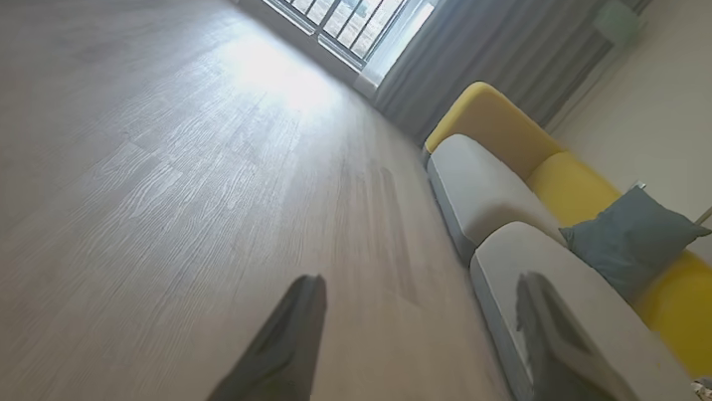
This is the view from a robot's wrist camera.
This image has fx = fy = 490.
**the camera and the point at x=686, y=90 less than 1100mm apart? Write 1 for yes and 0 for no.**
0

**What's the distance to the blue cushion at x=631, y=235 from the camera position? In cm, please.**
approximately 175.7cm

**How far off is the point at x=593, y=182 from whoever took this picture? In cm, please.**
approximately 234.8cm

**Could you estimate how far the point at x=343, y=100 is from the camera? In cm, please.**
approximately 303.3cm

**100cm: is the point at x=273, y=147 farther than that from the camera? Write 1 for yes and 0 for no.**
1

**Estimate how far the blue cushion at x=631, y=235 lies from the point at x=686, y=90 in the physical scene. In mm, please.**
approximately 1500mm

